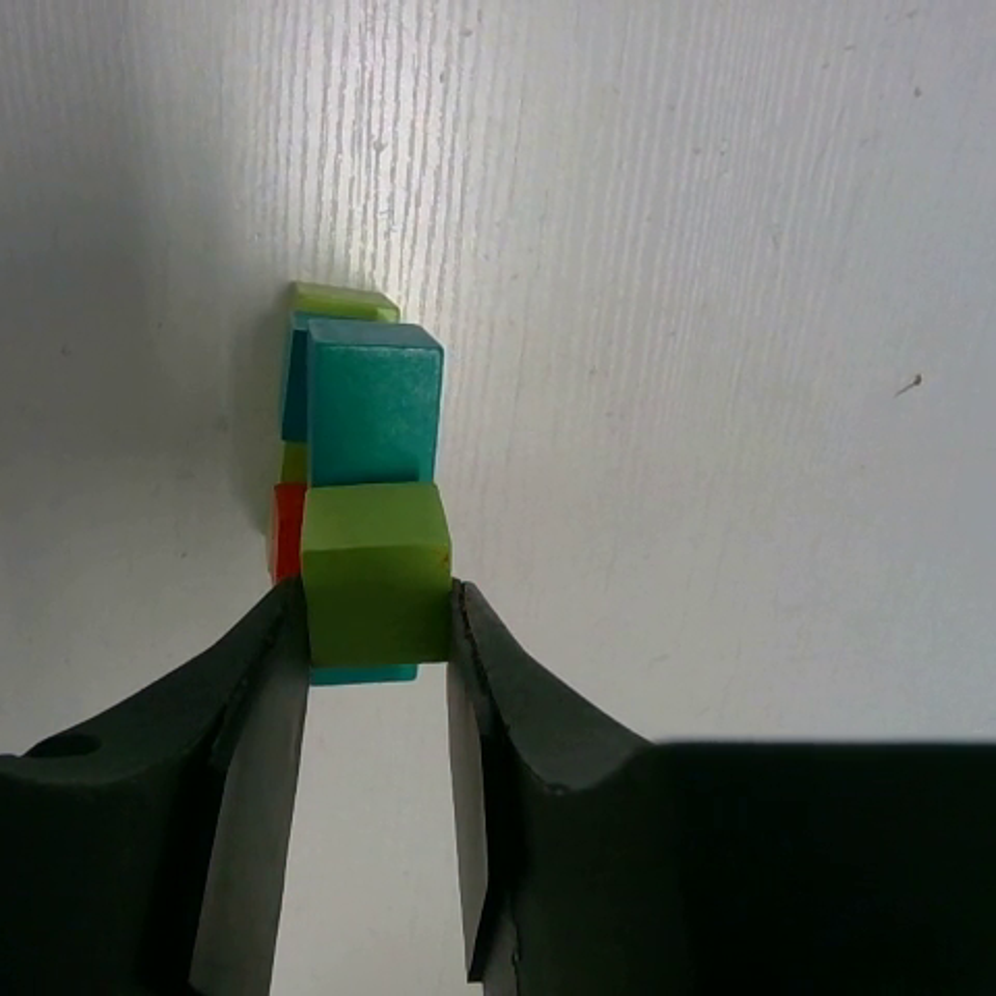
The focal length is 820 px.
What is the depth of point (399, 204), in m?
0.213
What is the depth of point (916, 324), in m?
0.259
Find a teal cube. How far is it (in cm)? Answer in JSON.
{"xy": [376, 372], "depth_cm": 15.0}
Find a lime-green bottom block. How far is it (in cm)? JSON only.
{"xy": [376, 544], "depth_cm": 13.4}
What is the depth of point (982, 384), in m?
0.274
